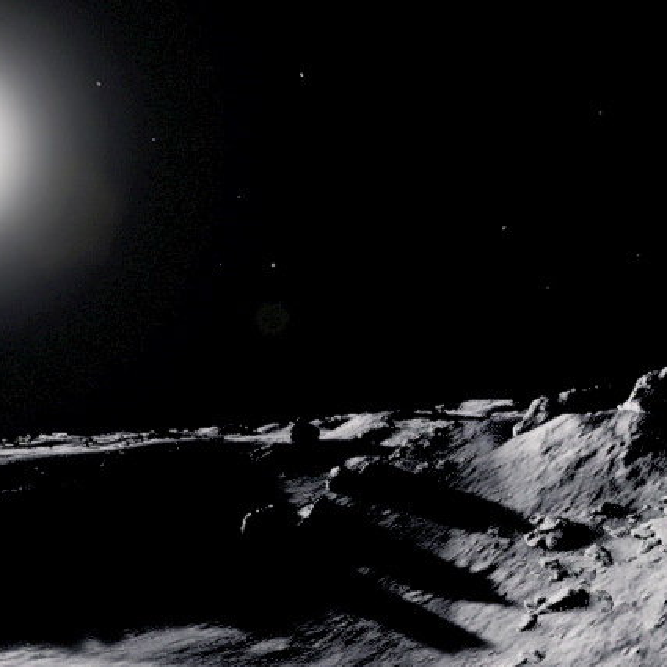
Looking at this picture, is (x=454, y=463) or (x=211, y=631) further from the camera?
(x=454, y=463)

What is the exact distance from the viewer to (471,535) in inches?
1151

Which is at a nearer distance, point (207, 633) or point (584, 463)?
point (207, 633)

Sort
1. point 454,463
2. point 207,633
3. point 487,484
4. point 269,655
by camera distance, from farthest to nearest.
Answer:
point 454,463
point 487,484
point 207,633
point 269,655

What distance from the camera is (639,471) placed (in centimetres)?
2845

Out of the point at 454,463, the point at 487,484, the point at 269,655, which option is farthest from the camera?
the point at 454,463

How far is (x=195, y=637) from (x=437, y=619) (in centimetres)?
1191

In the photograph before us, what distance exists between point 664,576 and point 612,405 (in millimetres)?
21096

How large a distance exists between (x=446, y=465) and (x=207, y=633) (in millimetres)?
21877

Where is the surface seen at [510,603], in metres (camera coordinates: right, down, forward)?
(8.41, 12.95, 22.26)

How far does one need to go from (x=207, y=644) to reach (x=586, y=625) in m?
17.2

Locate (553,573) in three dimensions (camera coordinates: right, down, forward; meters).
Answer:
(10.77, 11.95, 23.03)

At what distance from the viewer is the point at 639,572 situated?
2078 centimetres

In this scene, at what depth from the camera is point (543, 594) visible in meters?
22.0

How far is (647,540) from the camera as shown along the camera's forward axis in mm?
22540

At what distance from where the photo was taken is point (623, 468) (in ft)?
96.2

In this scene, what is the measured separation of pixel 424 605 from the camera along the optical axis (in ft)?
79.4

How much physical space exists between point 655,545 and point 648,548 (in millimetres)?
342

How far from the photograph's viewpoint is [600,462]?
30957 mm

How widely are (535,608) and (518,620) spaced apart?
39.6 inches

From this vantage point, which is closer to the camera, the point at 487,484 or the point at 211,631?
the point at 211,631

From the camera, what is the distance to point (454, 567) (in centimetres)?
2697

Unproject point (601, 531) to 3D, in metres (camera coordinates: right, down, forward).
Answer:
(14.24, 10.72, 24.96)
